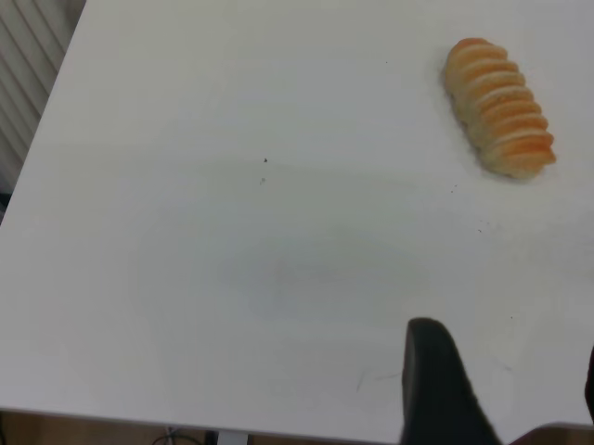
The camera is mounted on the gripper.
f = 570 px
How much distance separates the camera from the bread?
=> 489 mm
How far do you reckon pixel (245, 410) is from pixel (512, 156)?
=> 295 mm
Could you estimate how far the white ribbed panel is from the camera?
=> 712 mm
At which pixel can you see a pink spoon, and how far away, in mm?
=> Pink spoon not found
